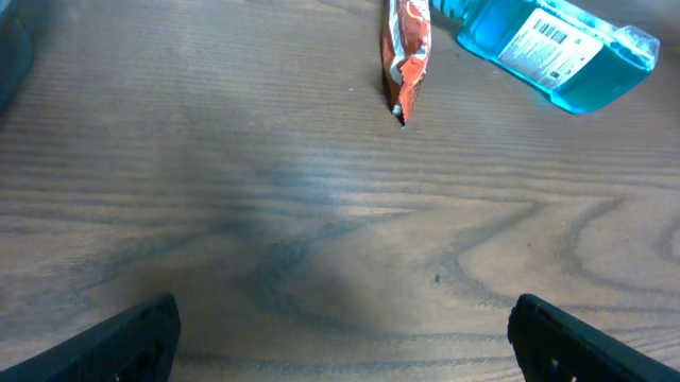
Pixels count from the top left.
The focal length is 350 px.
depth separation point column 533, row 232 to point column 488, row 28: 1.7 in
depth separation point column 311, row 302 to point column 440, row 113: 3.3 in
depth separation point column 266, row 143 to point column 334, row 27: 2.4 in
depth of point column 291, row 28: 10.2 in
